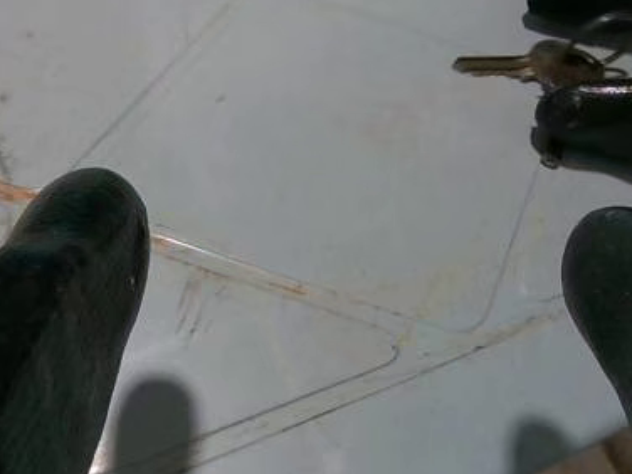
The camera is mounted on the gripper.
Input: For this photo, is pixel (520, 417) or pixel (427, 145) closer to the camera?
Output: Closer: pixel (520, 417)
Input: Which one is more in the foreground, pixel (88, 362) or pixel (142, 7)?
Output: Pixel (88, 362) is in front.
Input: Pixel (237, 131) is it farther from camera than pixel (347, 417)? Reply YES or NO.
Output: YES.
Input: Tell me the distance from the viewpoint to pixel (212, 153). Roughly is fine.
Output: About 18 centimetres from the camera.
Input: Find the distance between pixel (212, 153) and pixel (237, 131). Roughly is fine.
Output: Just about 1 centimetre.
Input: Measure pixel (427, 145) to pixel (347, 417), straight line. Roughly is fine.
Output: Best guess: 8 centimetres.
